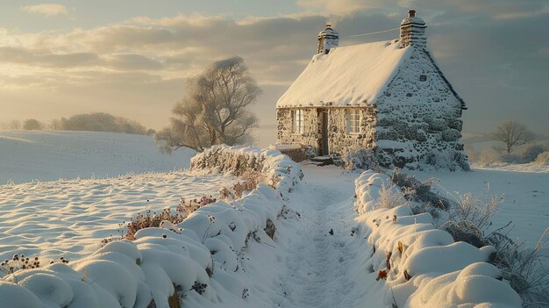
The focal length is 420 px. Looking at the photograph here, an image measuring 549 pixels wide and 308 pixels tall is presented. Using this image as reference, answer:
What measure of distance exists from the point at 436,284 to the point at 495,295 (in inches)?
22.7

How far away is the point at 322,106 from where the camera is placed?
21.3 m

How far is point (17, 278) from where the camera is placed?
10.1 ft

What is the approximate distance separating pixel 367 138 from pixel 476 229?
13.6 m

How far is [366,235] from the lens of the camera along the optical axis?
24.6ft

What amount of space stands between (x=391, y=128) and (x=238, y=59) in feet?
57.3

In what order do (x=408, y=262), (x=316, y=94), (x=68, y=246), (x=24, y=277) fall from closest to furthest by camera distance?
(x=24, y=277) → (x=408, y=262) → (x=68, y=246) → (x=316, y=94)

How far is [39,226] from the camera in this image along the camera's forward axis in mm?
8219

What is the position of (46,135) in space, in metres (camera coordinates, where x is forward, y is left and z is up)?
(43.12, 23.56, 1.91)

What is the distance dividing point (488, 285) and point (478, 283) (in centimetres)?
8

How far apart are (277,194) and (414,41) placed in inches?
566

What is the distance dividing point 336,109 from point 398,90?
323 cm

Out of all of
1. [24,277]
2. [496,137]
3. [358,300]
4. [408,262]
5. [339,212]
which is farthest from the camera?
[496,137]

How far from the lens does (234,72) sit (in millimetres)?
33844

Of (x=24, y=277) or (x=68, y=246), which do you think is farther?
(x=68, y=246)

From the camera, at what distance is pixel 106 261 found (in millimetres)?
3500

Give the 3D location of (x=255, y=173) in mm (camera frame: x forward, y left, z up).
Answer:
(14680, 664, -680)

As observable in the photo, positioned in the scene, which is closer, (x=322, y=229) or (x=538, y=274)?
(x=538, y=274)

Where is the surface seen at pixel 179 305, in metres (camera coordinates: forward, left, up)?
(3.99, 0.91, -1.45)

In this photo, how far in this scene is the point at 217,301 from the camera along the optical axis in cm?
452

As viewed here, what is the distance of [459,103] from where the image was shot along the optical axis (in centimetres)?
2105

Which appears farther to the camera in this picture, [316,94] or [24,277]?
[316,94]

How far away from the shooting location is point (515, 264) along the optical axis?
656cm
